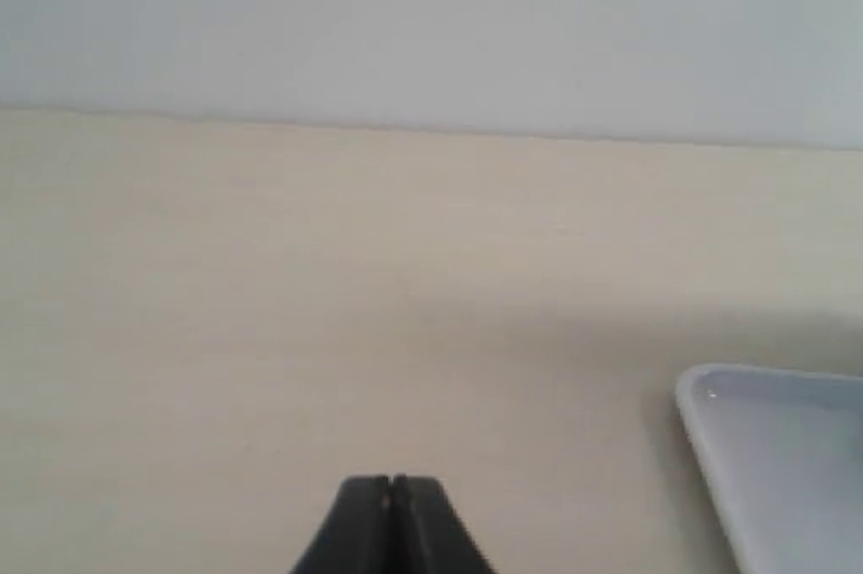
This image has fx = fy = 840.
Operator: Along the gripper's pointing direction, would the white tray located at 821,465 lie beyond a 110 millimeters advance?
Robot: Yes.
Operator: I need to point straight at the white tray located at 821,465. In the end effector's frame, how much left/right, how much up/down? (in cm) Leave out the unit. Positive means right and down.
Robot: [+19.9, +13.1]
